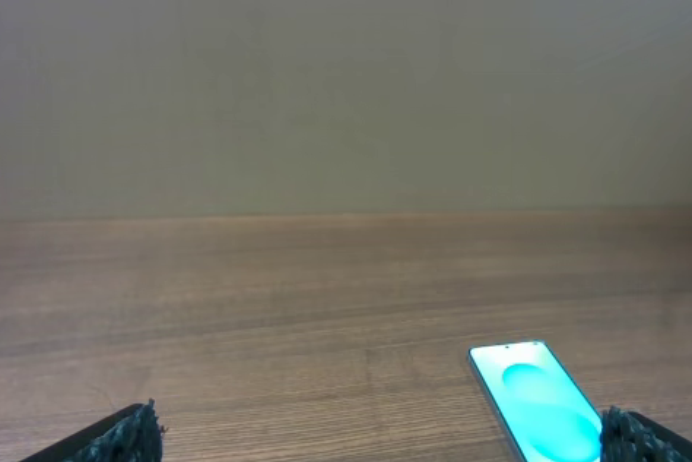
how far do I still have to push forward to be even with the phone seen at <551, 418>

17.4 centimeters

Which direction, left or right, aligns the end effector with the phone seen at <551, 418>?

Right

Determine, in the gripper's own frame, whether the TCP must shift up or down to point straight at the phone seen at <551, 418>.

Down

